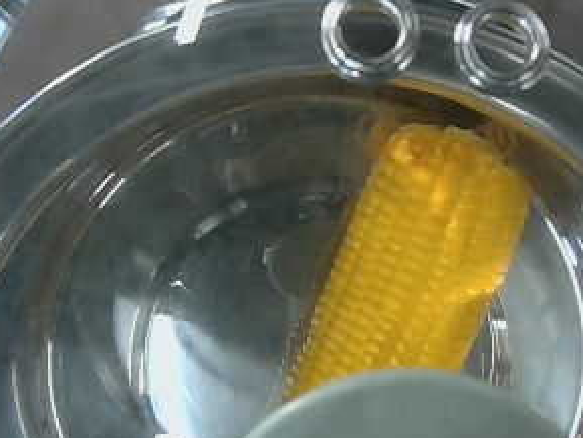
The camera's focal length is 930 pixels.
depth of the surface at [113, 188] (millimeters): 261
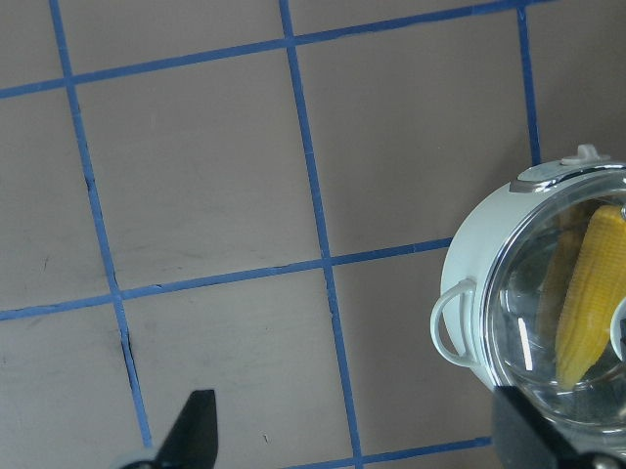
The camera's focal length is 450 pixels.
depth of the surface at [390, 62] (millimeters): 484
